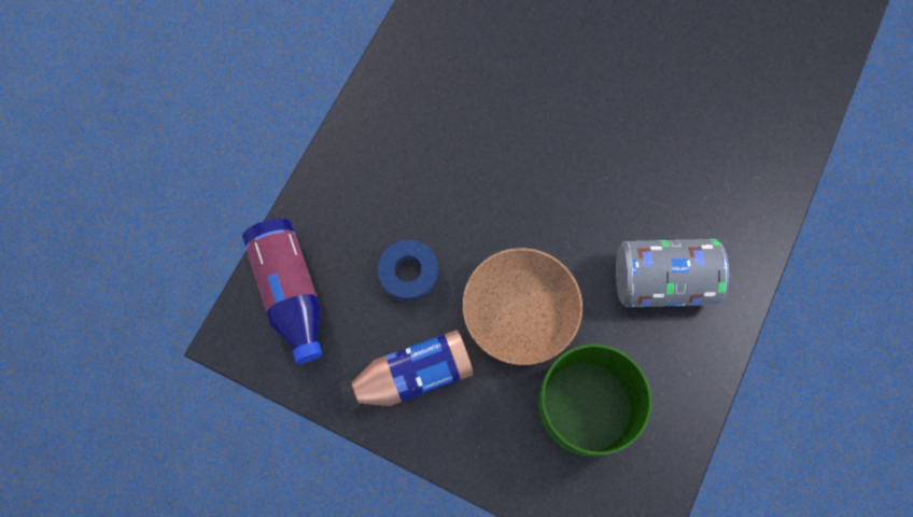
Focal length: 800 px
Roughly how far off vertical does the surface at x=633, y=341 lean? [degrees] 90 deg
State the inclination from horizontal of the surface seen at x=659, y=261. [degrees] 6 deg
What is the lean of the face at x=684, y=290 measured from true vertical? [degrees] 43 deg
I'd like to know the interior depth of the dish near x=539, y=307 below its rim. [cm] 3.2 centimeters
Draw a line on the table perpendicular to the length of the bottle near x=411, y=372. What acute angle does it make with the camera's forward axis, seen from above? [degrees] 20 deg
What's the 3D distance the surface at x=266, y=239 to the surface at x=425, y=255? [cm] 18.1 centimeters
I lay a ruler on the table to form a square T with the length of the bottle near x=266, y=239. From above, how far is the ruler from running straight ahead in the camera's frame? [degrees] 69 deg
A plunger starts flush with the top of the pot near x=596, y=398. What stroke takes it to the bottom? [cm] 7.7 centimeters
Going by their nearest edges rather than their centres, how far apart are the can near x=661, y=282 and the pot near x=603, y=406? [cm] 6.1 centimeters
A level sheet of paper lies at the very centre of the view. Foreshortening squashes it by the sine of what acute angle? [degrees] 73 deg
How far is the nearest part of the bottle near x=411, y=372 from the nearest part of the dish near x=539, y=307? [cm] 1.2 centimeters
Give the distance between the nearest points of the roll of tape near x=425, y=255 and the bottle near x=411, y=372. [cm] 5.5 centimeters
